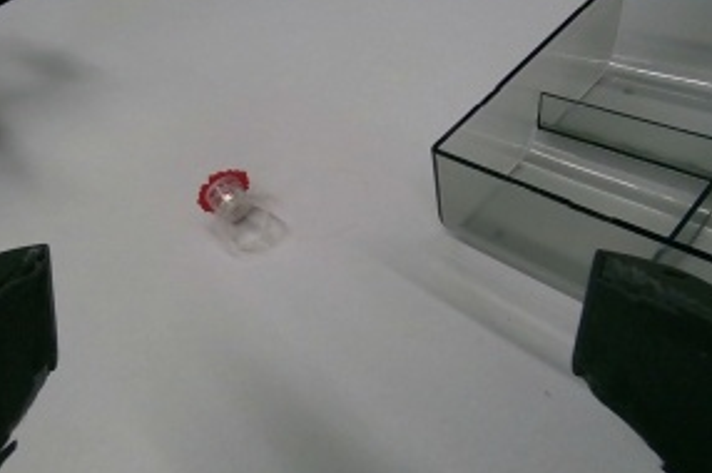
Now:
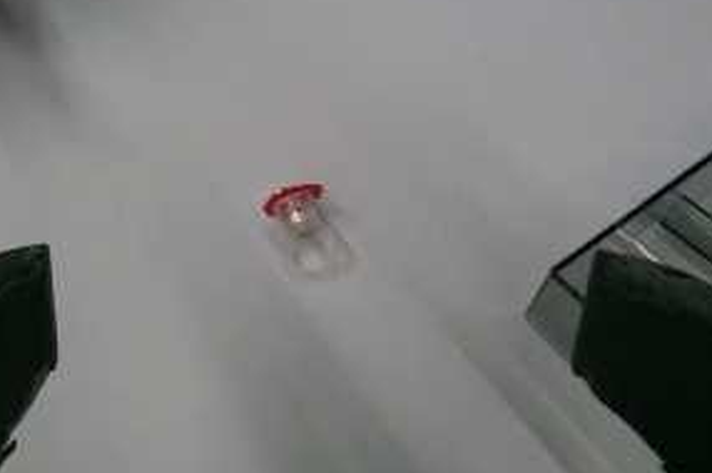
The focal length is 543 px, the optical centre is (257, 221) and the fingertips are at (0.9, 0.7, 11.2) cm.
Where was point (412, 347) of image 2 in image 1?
[351, 282]
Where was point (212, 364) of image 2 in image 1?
[169, 345]
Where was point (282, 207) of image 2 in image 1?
[212, 194]
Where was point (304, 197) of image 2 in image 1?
[231, 181]
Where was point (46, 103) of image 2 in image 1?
[7, 180]
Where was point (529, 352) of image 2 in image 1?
[457, 258]
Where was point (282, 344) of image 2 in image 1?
[232, 312]
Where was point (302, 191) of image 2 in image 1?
[228, 176]
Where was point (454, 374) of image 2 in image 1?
[393, 294]
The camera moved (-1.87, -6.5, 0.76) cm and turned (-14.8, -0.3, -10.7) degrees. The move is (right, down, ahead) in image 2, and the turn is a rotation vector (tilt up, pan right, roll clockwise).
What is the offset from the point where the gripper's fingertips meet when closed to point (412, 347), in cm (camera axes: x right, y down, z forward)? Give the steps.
In image 1: (351, 282)
Lens distortion: small
Corrected for the turn = (351, 282) rotated by (14.8, 0.3, 10.7) degrees = (354, 159)
Disparity in y = 159 - 347 = -188 px
Pixels from centre = 159 - 221 = -62 px
Depth = (focal length * move down - pixels from centre * move ahead) / disparity = (543 * (-6.5) - (-62) * 0.76) / (-188) = (-3529.5 - (-47.12)) / (-188) = -3482.38 / (-188) = 18.5 cm
Right of the camera = (x - centre x) * depth / focal length = (412 - 257) * 18.5 / 543 = 5.3 cm
Down from the camera = (y - centre y) * depth / focal length = (347 - 221) * 18.5 / 543 = 4.3 cm
From the fingertips = (right, down, depth) - fingertips = (5.3, 4.3, 18.5) - (0.9, 0.7, 11.2) = (4.4, 3.6, 7.3) cm
Between the fingers? no
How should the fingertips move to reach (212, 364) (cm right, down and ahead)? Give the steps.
In image 1: (169, 345)
Lens distortion: small
Corrected for the turn = (169, 345) rotated by (14.8, 0.3, 10.7) degrees = (166, 186)
Disparity in y = 186 - 364 = -178 px
Pixels from centre = 186 - 221 = -35 px
Depth = (focal length * move down - pixels from centre * move ahead) / disparity = (543 * (-6.5) - (-35) * 0.76) / (-178) = (-3529.5 - (-26.6)) / (-178) = -3502.9 / (-178) = 19.7 cm
Right of the camera = (x - centre x) * depth / focal length = (212 - 257) * 19.7 / 543 = -1.6 cm
Down from the camera = (y - centre y) * depth / focal length = (364 - 221) * 19.7 / 543 = 5.2 cm
From the fingertips = (right, down, depth) - fingertips = (-1.6, 5.2, 19.7) - (0.9, 0.7, 11.2) = (-2.5, 4.5, 8.5) cm
Between the fingers? no
